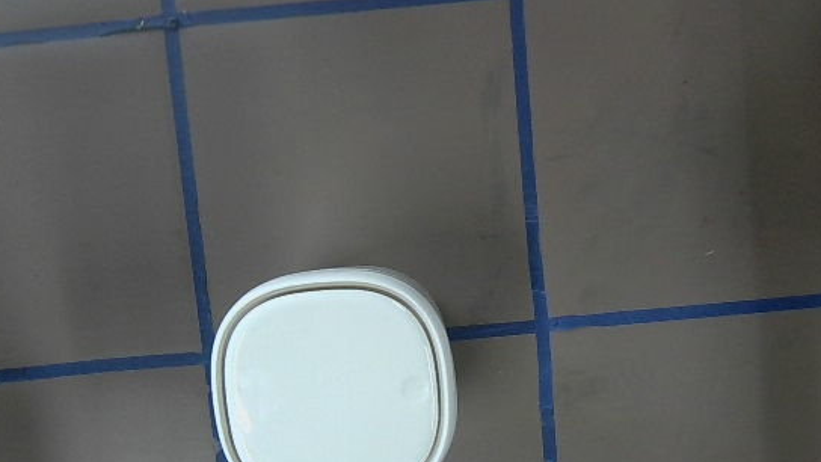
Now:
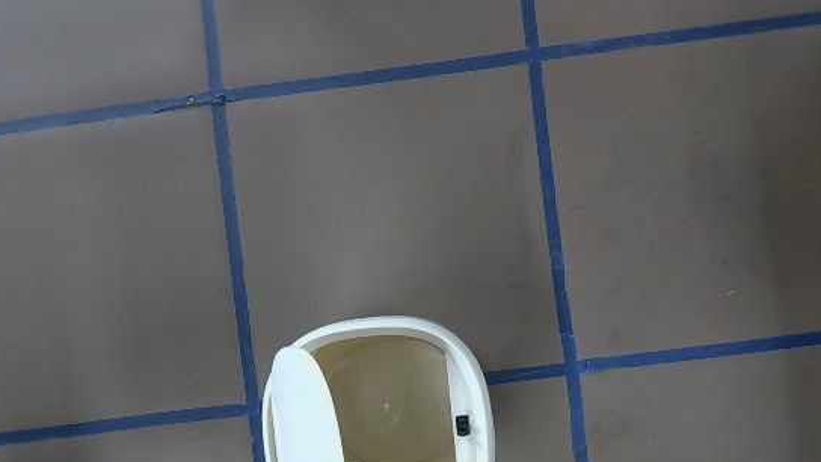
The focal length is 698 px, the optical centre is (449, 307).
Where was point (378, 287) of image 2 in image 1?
[342, 235]
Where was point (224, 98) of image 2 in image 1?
[177, 23]
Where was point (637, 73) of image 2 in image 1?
[625, 13]
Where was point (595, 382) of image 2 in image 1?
[565, 341]
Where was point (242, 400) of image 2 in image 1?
[198, 348]
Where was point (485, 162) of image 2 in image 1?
[459, 104]
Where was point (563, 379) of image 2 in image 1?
[533, 337]
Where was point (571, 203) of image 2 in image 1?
[548, 152]
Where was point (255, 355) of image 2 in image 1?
[212, 302]
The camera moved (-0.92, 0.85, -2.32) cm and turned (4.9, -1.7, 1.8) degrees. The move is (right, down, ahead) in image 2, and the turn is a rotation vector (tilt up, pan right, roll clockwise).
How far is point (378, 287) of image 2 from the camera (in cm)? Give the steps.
Match in image 1: (342, 235)
Lens distortion: small
Corrected for the turn = (342, 235) rotated by (-4.9, 1.7, -1.8) degrees = (362, 298)
Shift in x = 362 - 378 = -16 px
Pixels from centre = 362 - 449 = -87 px
Depth = (focal length · move right - pixels from centre · move ahead) / shift = (698 · (-0.92) - (-87) · (-2.32)) / (-16) = (-642.16 - 201.84) / (-16) = -844 / (-16) = 52.8 cm
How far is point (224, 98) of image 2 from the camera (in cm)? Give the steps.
Match in image 1: (177, 23)
Lens distortion: small
Corrected for the turn = (177, 23) rotated by (-4.9, 1.7, -1.8) degrees = (201, 101)
Shift in x = 201 - 224 = -23 px
Pixels from centre = 201 - 449 = -248 px
Depth = (focal length · move right - pixels from centre · move ahead) / shift = (698 · (-0.92) - (-248) · (-2.32)) / (-23) = (-642.16 - 575.36) / (-23) = -1217.52 / (-23) = 52.9 cm
